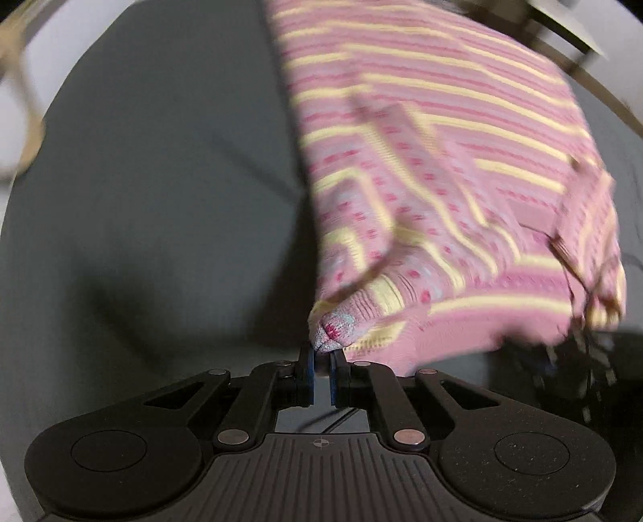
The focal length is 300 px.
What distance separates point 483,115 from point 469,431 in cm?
33.1

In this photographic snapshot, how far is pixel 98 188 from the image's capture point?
0.773ft

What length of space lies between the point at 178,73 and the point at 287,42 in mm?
132

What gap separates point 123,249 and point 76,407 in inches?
6.88

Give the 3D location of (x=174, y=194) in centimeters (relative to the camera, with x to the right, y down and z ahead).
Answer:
(-13.2, -7.6, 24.4)

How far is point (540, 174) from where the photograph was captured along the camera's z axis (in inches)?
10.16

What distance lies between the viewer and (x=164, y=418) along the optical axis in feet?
0.221

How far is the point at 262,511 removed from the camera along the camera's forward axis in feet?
0.139

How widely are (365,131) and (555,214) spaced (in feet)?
0.747

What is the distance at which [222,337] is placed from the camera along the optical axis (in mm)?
236

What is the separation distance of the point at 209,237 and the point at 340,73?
210 millimetres

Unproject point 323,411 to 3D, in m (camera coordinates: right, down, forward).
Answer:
(0.003, 0.102, 0.213)

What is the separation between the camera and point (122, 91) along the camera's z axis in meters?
0.252

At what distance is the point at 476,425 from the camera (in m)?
0.062

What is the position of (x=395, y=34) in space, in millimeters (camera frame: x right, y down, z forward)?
(89, -287, 259)

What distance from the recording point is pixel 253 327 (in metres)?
0.239

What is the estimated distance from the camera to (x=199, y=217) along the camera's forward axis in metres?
0.245

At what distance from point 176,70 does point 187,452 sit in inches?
14.91
